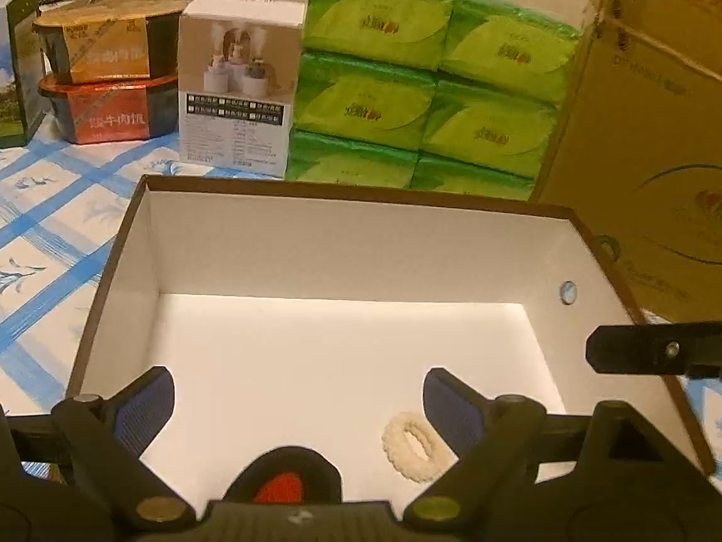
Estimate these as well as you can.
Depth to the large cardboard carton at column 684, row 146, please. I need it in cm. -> 32.2 cm.
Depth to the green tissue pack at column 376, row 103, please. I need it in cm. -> 43.0 cm.
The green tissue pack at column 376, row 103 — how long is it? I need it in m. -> 0.129 m.
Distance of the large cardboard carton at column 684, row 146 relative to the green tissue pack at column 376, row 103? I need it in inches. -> 12.2 in.
